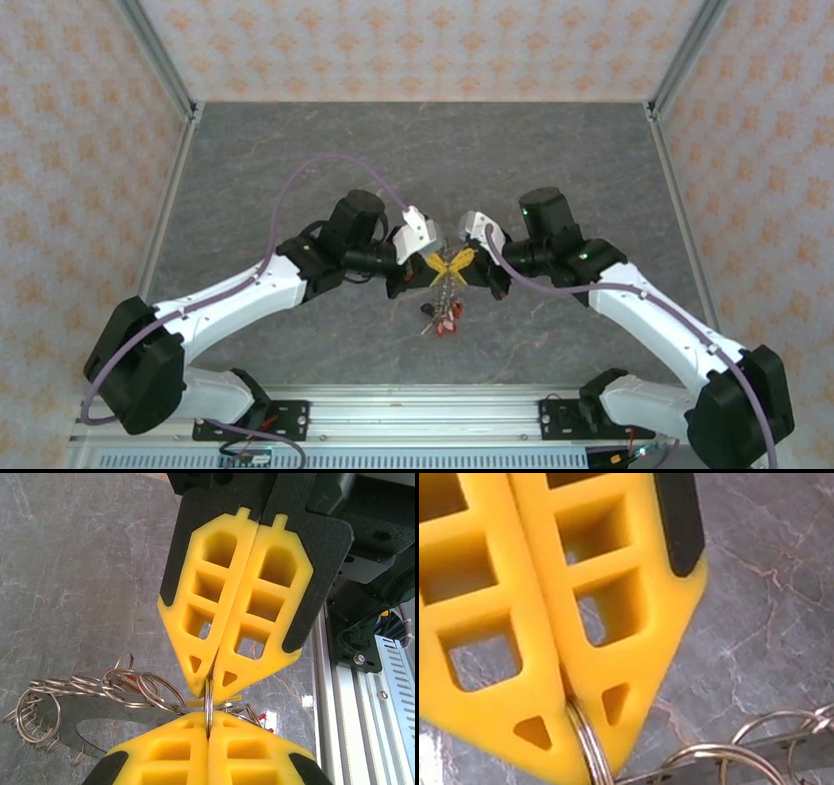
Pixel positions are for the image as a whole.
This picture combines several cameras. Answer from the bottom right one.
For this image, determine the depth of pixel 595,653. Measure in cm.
9.2 centimetres from the camera.
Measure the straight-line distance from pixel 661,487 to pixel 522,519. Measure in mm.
About 21 millimetres apart.
